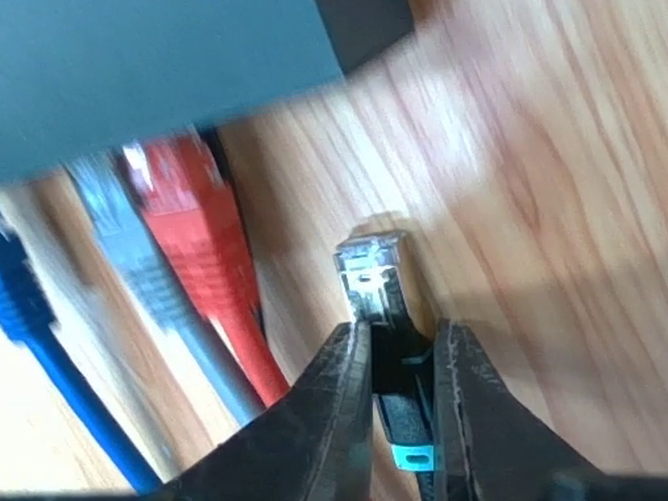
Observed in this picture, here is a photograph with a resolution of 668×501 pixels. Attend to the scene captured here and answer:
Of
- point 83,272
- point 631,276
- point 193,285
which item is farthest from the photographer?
point 83,272

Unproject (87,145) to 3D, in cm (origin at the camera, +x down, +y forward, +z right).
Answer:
(-1.6, 13.3, -3.7)

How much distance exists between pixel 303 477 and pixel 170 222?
76 mm

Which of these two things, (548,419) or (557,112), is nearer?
(557,112)

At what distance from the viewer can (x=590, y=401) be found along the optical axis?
0.143 metres

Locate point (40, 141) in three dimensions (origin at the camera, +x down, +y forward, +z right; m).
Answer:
(-0.017, 0.137, -0.046)

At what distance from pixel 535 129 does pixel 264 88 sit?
0.042 meters

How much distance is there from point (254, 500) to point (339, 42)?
0.058m

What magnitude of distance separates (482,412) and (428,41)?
0.191 ft

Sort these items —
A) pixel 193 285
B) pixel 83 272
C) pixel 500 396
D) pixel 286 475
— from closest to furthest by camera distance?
pixel 286 475 < pixel 500 396 < pixel 193 285 < pixel 83 272

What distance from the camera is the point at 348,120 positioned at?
140 mm

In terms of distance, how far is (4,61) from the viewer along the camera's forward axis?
13.3 centimetres

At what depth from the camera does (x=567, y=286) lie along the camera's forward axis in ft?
0.444

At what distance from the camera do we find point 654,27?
112mm

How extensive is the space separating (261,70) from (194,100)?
1.2 centimetres

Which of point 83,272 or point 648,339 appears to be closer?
point 648,339

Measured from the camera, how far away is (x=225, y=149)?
6.08 inches

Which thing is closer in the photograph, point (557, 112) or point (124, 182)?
point (557, 112)

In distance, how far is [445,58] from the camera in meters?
0.128

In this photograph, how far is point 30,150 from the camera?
13.9 cm

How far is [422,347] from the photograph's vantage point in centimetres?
14.5

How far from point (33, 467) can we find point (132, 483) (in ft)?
0.157

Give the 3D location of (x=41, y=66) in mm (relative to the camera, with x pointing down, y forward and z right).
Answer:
(-27, 130, -43)
